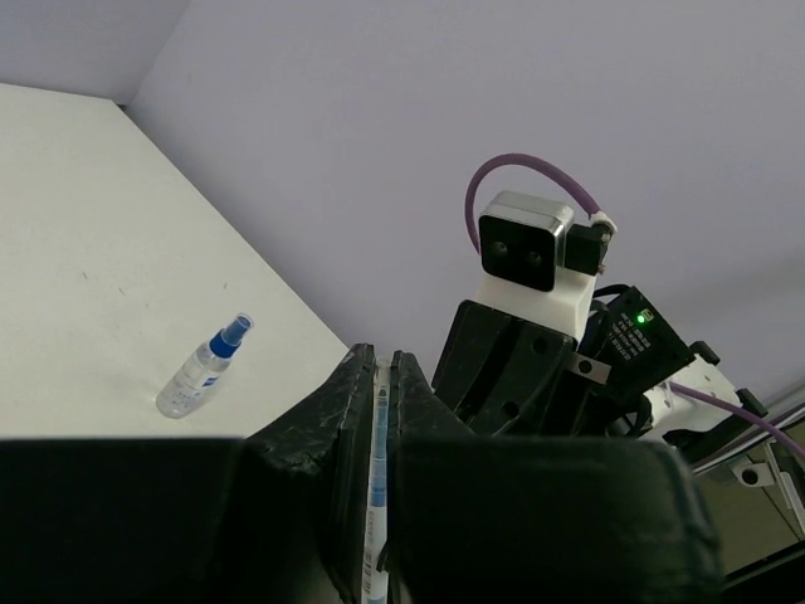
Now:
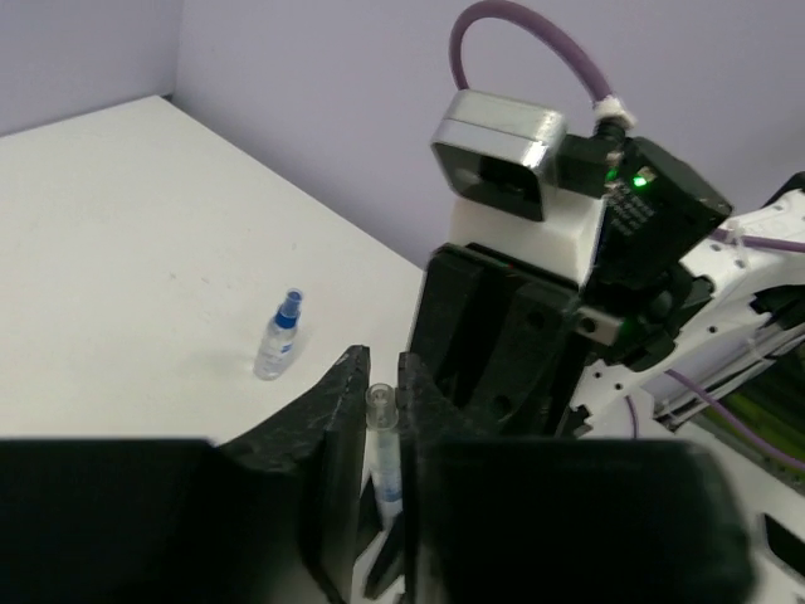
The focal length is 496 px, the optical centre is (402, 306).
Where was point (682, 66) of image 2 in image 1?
[621, 214]
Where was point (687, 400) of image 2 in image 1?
hidden
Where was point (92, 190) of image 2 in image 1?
[10, 160]
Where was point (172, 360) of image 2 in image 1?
[60, 367]
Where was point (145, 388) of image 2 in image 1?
[14, 391]
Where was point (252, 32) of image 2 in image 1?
[238, 74]
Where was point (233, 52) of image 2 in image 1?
[211, 86]
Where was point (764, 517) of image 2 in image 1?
out of view
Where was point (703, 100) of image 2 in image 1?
[633, 246]
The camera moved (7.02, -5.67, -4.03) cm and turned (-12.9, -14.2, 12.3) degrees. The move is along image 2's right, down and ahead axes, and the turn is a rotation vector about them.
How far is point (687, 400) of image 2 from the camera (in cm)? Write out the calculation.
Same point in image 1: hidden, so can't triangulate
Depth: about 76.9 cm
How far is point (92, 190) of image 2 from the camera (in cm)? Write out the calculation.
Same point in image 1: (10, 160)
Lens distortion: small
Corrected for the turn = (10, 160) rotated by (12.9, 14.2, -12.3) degrees = (131, 133)
Parallax in y = 133 - 190 = -57 px
Pixels from centre = 133 - 306 = -173 px
Depth = (focal length * move down - pixels from centre * move ahead) / parallax = (496 * (-5.67) - (-173) * (-4.03)) / (-57) = (-2812.32 - 697.19) / (-57) = -3509.51 / (-57) = 61.6 cm
